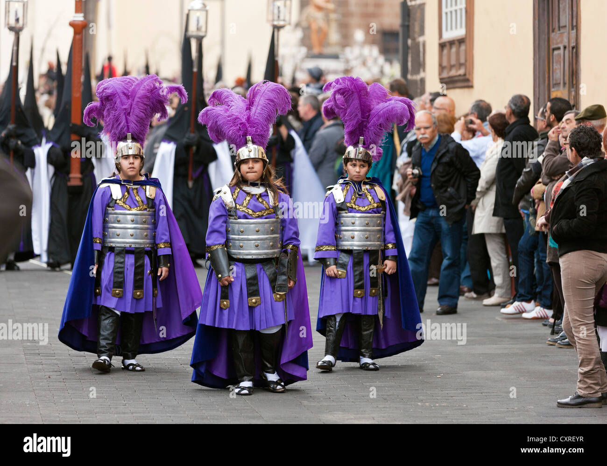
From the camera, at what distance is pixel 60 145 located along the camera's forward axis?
14836mm

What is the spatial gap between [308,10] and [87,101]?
41153 mm

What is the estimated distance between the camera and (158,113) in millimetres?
8344

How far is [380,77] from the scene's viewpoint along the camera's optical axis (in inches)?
1442

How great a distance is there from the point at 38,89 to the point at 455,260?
17.0 metres

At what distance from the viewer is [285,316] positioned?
6988 millimetres

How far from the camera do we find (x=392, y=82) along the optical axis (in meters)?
13.4

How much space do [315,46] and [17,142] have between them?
39873 mm

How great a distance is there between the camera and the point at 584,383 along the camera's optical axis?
6.46 metres

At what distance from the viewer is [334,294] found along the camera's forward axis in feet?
25.9

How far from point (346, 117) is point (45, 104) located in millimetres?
12898

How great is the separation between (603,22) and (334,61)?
3467 cm

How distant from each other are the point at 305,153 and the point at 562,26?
4.65 m

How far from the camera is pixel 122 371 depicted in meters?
7.84

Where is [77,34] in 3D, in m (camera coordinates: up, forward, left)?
(2.68, 14.99, 3.04)

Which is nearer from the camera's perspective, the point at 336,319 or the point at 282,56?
the point at 336,319

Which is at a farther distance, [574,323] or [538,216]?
[538,216]

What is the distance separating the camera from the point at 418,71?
17578mm

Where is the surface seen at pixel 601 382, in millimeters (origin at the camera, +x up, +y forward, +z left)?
(-867, 6461, -1727)

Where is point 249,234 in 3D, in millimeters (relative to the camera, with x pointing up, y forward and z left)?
(-9, 6930, 336)
